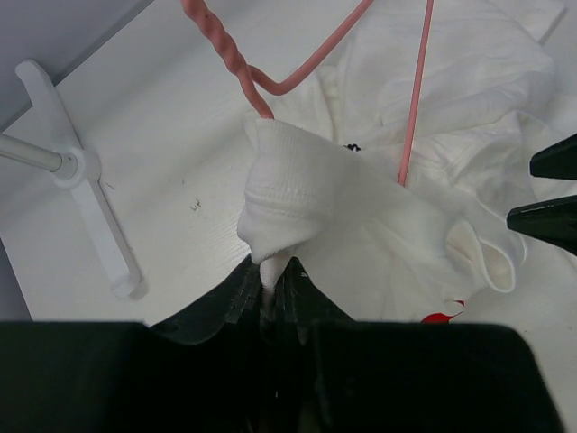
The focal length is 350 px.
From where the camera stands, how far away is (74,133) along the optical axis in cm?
48.6

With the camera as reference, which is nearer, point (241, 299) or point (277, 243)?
point (241, 299)

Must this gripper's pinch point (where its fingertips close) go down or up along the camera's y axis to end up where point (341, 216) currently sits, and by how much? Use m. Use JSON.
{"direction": "up", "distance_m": 0.019}

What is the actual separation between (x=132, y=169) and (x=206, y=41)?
0.191 m

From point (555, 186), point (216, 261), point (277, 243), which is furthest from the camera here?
point (216, 261)

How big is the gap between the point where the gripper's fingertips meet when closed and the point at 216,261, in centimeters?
27.1

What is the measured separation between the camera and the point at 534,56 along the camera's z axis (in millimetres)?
325

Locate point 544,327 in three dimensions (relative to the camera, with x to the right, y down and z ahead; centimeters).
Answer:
(23.2, 9.4, 31.1)

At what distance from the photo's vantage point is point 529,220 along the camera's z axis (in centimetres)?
18.8

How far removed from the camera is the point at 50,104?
0.487m

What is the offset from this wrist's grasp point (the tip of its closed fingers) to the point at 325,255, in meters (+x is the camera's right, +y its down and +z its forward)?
(0.024, -0.002, 0.008)

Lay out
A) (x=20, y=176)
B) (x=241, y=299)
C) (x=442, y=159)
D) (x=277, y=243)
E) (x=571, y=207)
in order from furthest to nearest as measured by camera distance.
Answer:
(x=20, y=176) > (x=442, y=159) > (x=571, y=207) > (x=277, y=243) > (x=241, y=299)

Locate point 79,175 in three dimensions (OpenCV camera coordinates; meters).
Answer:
(-0.262, -0.060, 0.447)

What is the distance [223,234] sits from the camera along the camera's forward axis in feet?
1.347

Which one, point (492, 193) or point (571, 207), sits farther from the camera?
point (492, 193)

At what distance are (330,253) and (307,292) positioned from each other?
63mm

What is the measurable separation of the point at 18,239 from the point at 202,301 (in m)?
0.543

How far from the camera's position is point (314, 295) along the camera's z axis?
3.77 inches

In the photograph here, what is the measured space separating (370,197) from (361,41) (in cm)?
25.5

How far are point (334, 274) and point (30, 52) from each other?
57.1cm

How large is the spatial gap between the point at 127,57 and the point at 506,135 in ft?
1.559

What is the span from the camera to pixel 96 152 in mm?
478

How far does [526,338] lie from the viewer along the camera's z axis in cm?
31.4

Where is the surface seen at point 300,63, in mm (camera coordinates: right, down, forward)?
(19, -184, 407)

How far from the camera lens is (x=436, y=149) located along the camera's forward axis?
22.0 cm

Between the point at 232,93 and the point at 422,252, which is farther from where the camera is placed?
the point at 232,93

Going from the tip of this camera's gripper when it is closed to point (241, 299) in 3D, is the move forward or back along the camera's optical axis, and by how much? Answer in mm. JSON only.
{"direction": "back", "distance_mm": 57}
